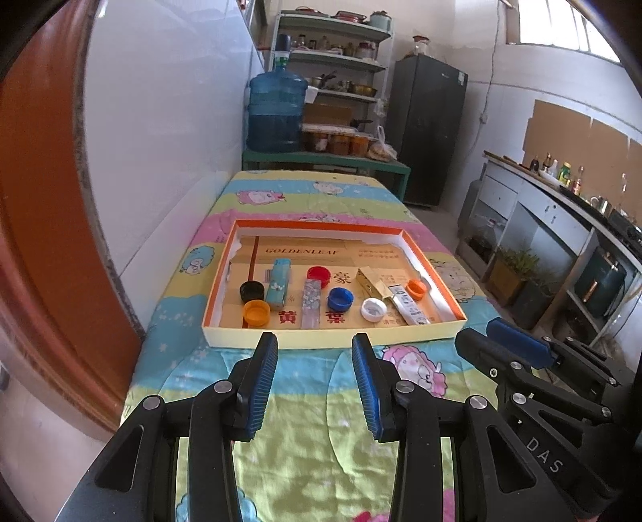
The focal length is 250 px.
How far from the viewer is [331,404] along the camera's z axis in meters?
0.20

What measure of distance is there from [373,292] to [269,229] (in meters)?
0.20

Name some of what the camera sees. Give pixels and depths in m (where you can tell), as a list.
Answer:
- counter (562, 209)
- dark fridge (429, 129): 1.738 m
- patterned lighter (311, 301): 0.274 m
- white cap (374, 309): 0.302 m
- white lighter (409, 307): 0.297 m
- shallow cardboard tray (333, 339): 0.240 m

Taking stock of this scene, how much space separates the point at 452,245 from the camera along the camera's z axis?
1.67 metres

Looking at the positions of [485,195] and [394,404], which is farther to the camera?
[485,195]

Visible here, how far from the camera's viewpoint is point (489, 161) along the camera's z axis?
113.7 cm

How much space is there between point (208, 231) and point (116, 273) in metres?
0.25

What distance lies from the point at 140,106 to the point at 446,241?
6.403ft

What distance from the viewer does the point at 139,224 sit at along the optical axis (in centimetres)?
22.1

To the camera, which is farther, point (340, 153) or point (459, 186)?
point (459, 186)

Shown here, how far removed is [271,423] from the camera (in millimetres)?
181

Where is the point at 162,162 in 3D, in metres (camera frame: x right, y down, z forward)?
(-0.204, -0.149, 0.257)

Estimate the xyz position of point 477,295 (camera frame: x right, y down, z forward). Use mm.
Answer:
(272, 35, 354)

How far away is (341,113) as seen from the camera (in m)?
1.05

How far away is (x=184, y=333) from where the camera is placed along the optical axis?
0.24 meters

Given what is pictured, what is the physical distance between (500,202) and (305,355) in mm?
1499

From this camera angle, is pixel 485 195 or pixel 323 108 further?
pixel 485 195

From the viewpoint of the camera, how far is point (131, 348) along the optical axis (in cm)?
20.2
